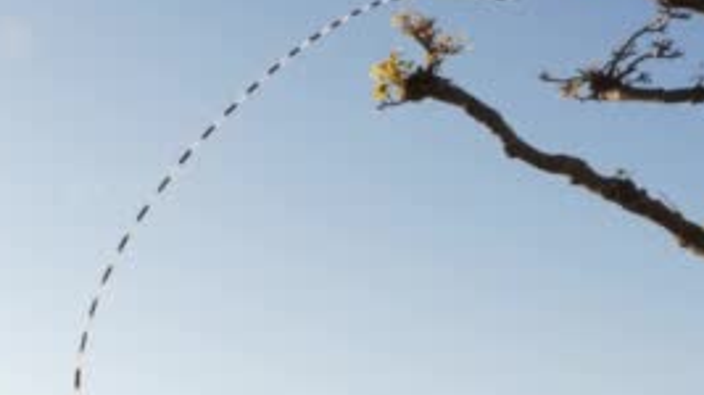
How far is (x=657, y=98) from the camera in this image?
546 inches

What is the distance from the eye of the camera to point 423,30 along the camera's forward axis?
48.2ft

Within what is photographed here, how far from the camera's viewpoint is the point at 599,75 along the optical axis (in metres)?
14.2

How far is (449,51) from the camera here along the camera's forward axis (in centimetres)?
1457

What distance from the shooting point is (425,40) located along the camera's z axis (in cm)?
1466
